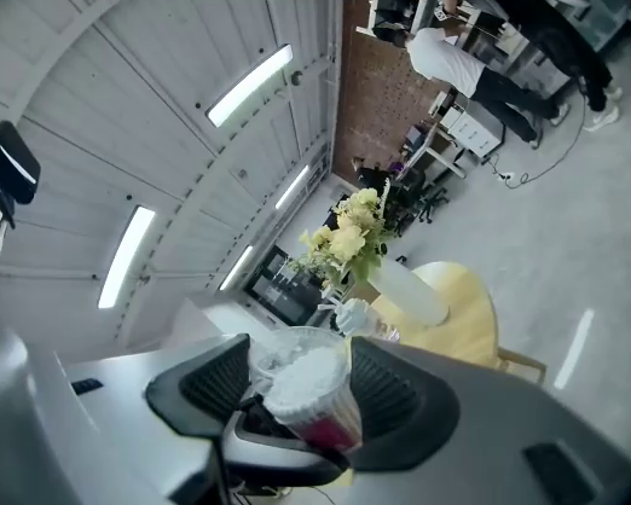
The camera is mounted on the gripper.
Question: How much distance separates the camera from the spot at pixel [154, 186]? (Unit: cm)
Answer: 148.1 cm

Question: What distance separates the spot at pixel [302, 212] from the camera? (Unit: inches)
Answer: 184.6 in

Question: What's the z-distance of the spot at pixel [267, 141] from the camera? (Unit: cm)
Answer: 275.4 cm

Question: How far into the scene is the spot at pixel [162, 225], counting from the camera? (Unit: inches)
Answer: 74.0 in

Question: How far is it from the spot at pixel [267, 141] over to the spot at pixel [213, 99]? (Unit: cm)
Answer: 136.8 cm

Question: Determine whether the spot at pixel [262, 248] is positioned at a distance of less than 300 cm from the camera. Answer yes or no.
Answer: no

